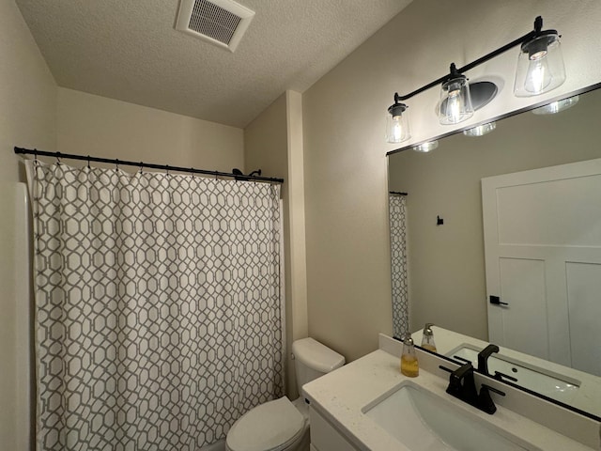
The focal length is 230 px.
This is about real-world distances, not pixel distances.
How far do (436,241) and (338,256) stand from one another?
1.94 feet

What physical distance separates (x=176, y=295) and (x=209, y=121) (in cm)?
163

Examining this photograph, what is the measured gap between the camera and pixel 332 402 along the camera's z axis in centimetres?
86

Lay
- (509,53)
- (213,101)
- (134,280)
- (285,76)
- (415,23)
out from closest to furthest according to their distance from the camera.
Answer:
(509,53) → (415,23) → (134,280) → (285,76) → (213,101)

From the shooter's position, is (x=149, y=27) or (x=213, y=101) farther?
(x=213, y=101)

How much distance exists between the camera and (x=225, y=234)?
1.62 meters

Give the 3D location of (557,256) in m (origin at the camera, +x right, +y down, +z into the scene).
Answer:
(0.81, 0.10, 0.74)

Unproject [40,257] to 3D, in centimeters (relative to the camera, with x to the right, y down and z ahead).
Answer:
(-125, 16, 112)

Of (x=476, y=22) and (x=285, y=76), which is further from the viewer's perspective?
(x=285, y=76)

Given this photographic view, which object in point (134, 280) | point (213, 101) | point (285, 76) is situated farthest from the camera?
point (213, 101)

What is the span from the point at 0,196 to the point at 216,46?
1.23 m

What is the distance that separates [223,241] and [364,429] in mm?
1256

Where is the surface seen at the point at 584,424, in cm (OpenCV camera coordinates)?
(80, 56, 66)

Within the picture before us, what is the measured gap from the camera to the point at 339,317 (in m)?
1.51

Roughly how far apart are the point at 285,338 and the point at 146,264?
1114 millimetres

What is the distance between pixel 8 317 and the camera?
1.00 metres

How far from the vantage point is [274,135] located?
191 centimetres

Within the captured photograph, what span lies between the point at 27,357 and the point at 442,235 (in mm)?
1983

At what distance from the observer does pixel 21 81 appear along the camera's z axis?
1113 millimetres

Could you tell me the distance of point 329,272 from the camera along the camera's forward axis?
5.19 feet

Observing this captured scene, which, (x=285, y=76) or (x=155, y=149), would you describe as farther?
(x=155, y=149)

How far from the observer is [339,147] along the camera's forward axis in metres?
1.49

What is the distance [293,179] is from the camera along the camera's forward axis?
1.76 m
